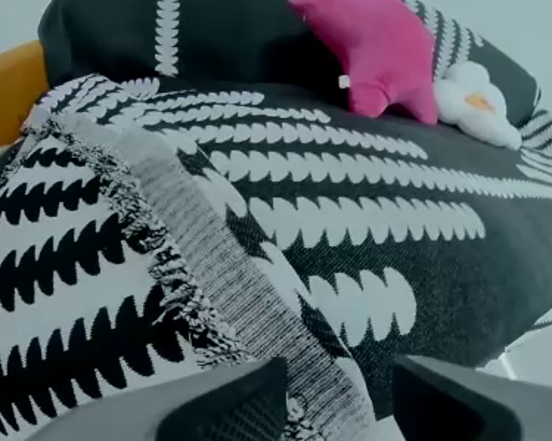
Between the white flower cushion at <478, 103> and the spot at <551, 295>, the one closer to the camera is the spot at <551, 295>.
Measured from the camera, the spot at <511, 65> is 43 cm away.
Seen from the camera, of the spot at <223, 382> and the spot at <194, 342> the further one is the spot at <194, 342>.
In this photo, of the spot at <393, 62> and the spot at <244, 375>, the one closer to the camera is the spot at <244, 375>.
